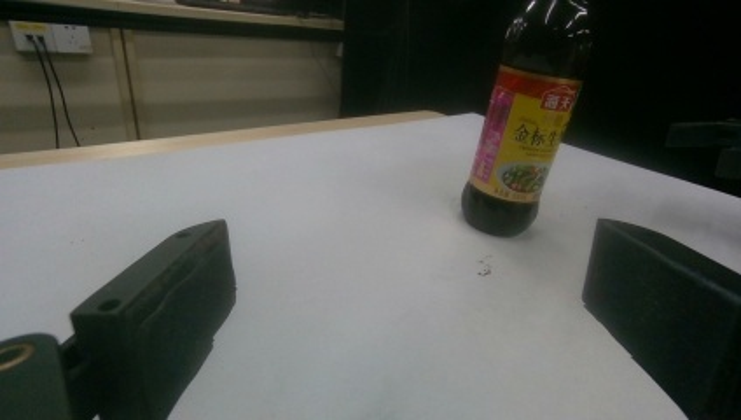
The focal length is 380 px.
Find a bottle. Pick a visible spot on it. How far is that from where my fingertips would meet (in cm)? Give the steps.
Where the fingertips would meet: pixel (402, 235), depth ≈ 11.4 cm
Bottle: pixel (549, 37), depth ≈ 24.9 cm
Forward = object depth - fingertip depth = 24.9 - 11.4 = 13.5 cm
Right of the fingertips ≈ 10.9 cm
Down from the fingertips ≈ -12.2 cm
Distance = √(forward² + right² + down²) = √(13.5² + 10.9² + (-12.2)²) = 21.2 cm
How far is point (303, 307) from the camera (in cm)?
22.0
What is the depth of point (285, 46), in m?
1.648
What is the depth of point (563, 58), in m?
0.252
